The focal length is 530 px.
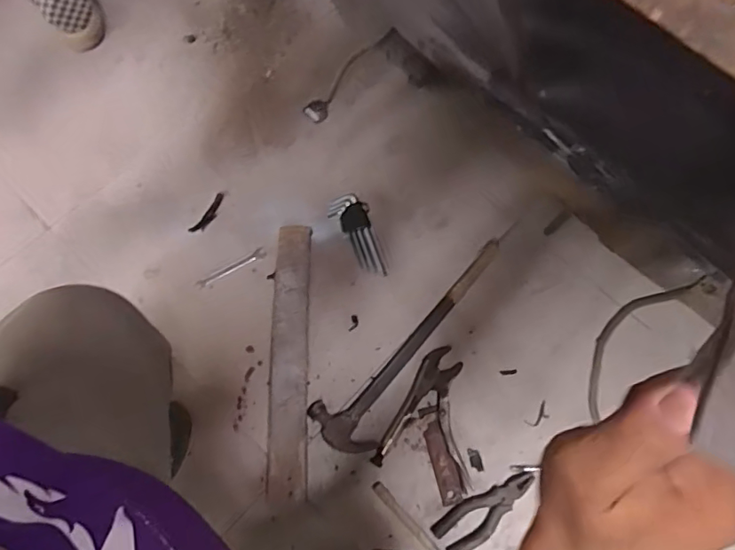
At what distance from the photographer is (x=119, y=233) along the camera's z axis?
93.5 centimetres

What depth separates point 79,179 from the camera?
3.156ft

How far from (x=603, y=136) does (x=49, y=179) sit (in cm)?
97.2

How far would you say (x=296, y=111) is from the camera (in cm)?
102.2

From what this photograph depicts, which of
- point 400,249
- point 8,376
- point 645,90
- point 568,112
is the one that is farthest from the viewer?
point 400,249

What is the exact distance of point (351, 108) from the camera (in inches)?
40.34

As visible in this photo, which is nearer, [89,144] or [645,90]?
[645,90]

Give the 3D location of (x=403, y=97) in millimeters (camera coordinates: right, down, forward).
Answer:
(69, -343, 1020)

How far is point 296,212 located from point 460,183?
0.305 metres

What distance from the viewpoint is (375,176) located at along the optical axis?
978mm

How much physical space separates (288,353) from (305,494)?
21.0cm

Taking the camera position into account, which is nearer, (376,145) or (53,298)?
(53,298)

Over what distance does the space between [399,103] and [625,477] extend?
91.2cm

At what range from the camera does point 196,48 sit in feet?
3.475

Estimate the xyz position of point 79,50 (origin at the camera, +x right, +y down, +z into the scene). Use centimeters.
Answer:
(-56.4, -44.0, 103.7)

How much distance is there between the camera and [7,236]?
91.5cm

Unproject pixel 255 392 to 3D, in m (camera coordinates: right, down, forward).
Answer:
(-0.181, 0.189, 0.853)

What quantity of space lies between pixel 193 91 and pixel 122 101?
0.435 feet

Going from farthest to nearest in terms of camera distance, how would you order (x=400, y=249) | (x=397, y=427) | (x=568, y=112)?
(x=400, y=249) → (x=397, y=427) → (x=568, y=112)

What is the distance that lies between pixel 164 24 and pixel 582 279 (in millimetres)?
939

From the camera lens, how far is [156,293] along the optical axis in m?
0.899

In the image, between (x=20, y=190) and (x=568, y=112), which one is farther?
(x=20, y=190)

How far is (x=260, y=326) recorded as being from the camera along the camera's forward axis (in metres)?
0.894
